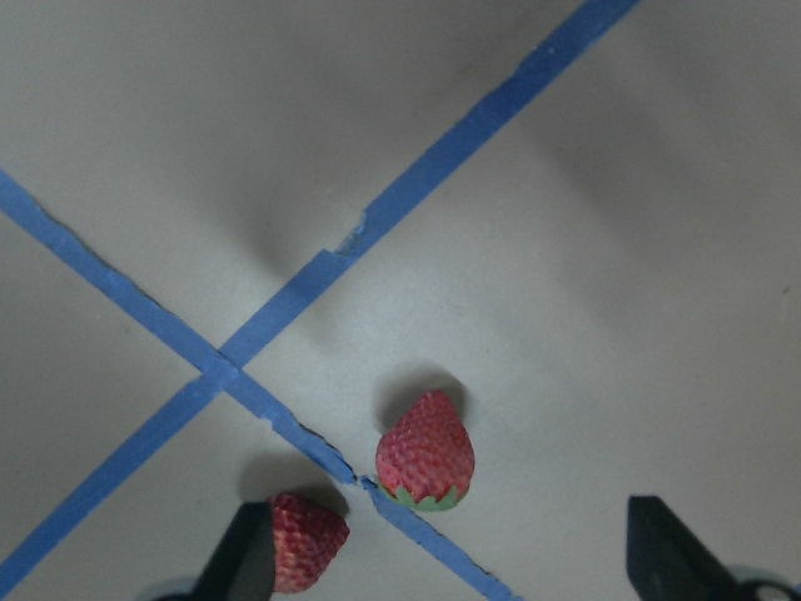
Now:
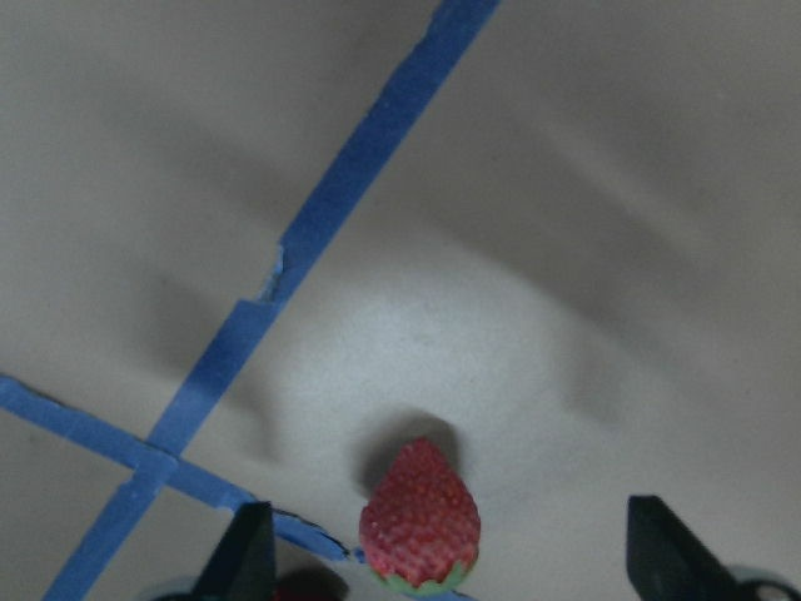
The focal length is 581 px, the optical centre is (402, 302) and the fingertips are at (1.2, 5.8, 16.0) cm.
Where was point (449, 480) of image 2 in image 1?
[456, 425]
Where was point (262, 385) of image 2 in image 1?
[322, 322]
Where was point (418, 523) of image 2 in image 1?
[429, 450]
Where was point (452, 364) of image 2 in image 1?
[474, 335]
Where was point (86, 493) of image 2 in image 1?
[158, 385]
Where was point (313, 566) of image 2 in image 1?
[325, 484]
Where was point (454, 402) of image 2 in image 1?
[470, 367]
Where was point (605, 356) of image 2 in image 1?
[603, 345]
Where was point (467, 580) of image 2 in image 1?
[457, 508]
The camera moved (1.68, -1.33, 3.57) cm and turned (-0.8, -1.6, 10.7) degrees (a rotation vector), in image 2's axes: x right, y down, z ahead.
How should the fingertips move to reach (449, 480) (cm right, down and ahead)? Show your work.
Match in image 1: (456, 425)
Lens distortion: small
Without the rotation = (456, 425) rotated by (0.8, 1.6, -10.7) degrees = (493, 403)
Shift in y = 403 - 480 = -77 px
Pixels from centre = 403 - 302 = 101 px
Depth = (focal length * move down - pixels from centre * move ahead) / shift = (581 * (-1.33) - 101 * 3.57) / (-77) = (-772.73 - 360.57) / (-77) = -1133.3 / (-77) = 14.7 cm
Right of the camera = (x - centre x) * depth / focal length = (449 - 402) * 14.7 / 581 = 1.2 cm
Down from the camera = (y - centre y) * depth / focal length = (480 - 302) * 14.7 / 581 = 4.5 cm
Offset = (right, down, depth) - fingertips = (1.2, 4.5, 14.7) - (1.2, 5.8, 16.0) = (0.0, -1.3, -1.3) cm
Is that point where the fingertips would close? maybe
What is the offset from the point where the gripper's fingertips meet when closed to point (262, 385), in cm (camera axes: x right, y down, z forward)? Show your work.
Match in image 1: (322, 322)
Lens distortion: small
Without the rotation = (322, 322) rotated by (0.8, 1.6, -10.7) degrees = (343, 327)
Shift in x = 343 - 262 = 81 px
Pixels from centre = 343 - 402 = -59 px
Depth = (focal length * move right - pixels from centre * move ahead) / shift = (581 * 1.68 - (-59) * 3.57) / 81 = (976.08 - (-210.63)) / 81 = 1186.71 / 81 = 14.7 cm
Right of the camera = (x - centre x) * depth / focal length = (262 - 402) * 14.7 / 581 = -3.5 cm
Down from the camera = (y - centre y) * depth / focal length = (385 - 302) * 14.7 / 581 = 2.1 cm
Offset = (right, down, depth) - fingertips = (-3.5, 2.1, 14.7) - (1.2, 5.8, 16.0) = (-4.7, -3.7, -1.3) cm
Is that point where the fingertips would close? no
